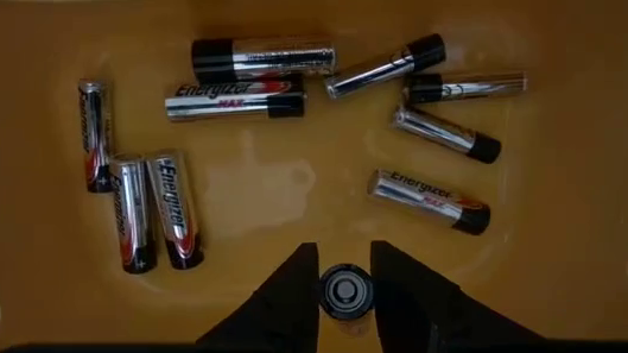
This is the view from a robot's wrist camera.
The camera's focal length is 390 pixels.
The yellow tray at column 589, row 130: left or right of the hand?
right

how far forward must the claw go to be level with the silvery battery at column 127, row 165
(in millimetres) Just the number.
44

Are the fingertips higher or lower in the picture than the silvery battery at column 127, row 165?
lower

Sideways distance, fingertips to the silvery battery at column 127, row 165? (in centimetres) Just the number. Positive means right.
-7.7

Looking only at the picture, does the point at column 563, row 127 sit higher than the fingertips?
yes

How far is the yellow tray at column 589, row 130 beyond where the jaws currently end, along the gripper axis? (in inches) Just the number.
1.0

